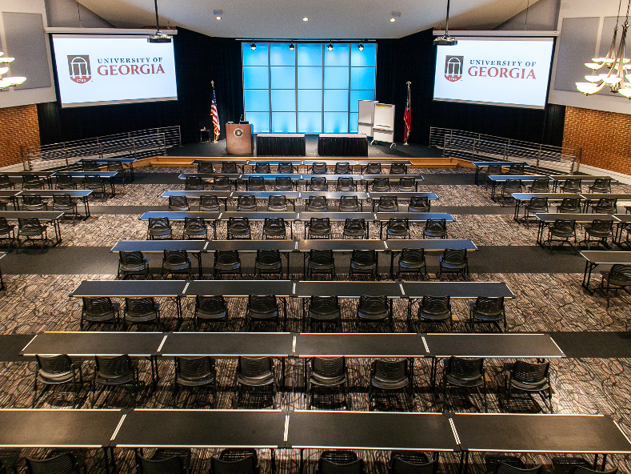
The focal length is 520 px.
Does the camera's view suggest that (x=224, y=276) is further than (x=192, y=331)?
Yes

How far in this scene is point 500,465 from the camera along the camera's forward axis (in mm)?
5452

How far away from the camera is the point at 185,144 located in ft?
75.5

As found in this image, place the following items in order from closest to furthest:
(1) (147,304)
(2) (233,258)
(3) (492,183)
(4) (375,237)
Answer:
(1) (147,304)
(2) (233,258)
(4) (375,237)
(3) (492,183)

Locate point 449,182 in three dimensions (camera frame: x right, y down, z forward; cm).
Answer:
(463, -190, 1826)

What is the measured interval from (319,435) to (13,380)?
16.4 ft

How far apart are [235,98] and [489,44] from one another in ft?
36.8

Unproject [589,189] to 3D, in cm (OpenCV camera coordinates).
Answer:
(826, -143, 1596)

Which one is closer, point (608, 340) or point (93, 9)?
point (608, 340)

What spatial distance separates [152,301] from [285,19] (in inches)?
592

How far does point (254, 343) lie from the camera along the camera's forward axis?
23.7 feet

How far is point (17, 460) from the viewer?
19.7 ft

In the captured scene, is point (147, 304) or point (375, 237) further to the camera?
point (375, 237)

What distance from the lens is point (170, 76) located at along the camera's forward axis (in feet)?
70.9

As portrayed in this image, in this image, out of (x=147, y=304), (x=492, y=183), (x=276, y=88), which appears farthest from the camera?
(x=276, y=88)

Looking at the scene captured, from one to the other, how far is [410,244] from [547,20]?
1380 centimetres

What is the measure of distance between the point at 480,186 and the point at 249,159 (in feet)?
27.4

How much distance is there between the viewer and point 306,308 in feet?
32.0

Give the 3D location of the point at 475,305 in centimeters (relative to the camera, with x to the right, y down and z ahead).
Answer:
(265, 114, 875)

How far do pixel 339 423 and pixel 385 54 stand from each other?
69.9 ft

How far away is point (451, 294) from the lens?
28.1 feet

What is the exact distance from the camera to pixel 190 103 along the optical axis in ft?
74.7

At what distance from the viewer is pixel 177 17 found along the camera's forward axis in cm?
1957
